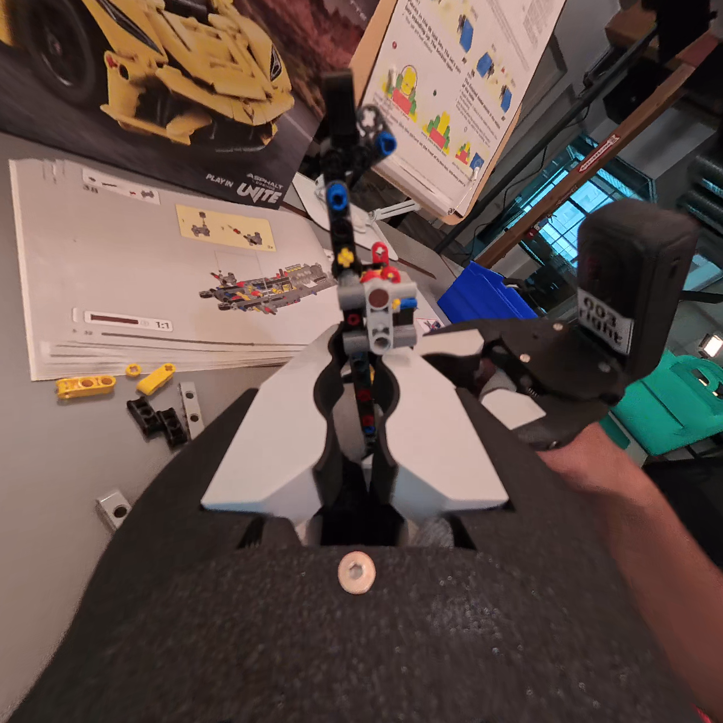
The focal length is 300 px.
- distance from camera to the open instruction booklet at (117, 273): 21.7 centimetres
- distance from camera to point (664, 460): 124.1 centimetres
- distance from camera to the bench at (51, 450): 14.2 centimetres
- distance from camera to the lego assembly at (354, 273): 10.6 centimetres
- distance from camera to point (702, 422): 99.2 centimetres
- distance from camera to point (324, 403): 9.9 centimetres
